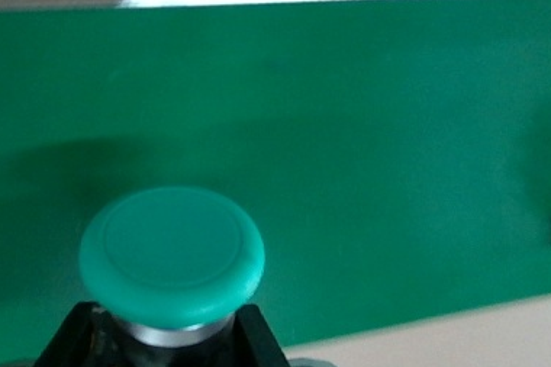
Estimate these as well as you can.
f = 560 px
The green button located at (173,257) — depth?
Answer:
Roughly 126 millimeters.
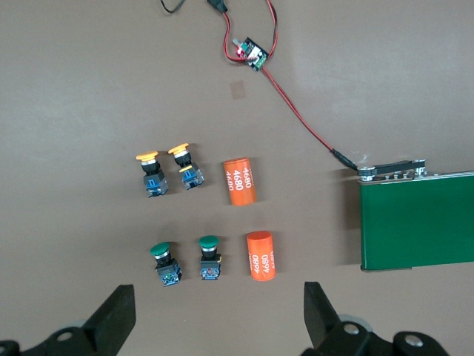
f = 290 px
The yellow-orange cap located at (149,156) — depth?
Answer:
Roughly 500 millimeters.
